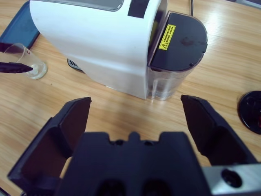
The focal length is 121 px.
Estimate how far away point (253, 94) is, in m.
0.301
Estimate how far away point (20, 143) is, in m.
0.345
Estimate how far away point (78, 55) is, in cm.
22.7
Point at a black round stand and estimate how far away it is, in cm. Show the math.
Location: (250, 111)
Edge pixels: (248, 92), (248, 129)
Span in pixels = 129 - 92 = 37 px
Actual span ≈ 9.4 cm
Distance = focal length · actual span / span in pixels = 121 · 9.4 / 37 = 30.7 cm
